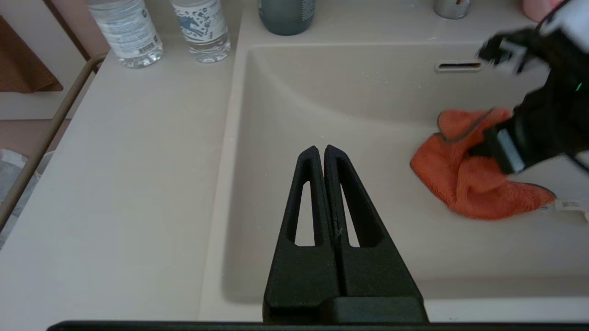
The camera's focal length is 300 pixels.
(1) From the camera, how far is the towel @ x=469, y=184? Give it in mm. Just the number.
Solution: 382
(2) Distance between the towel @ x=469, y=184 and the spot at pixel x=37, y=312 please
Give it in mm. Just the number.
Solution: 484
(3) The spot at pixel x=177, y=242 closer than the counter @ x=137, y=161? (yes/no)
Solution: Yes.
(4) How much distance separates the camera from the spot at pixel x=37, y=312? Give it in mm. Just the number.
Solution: 271
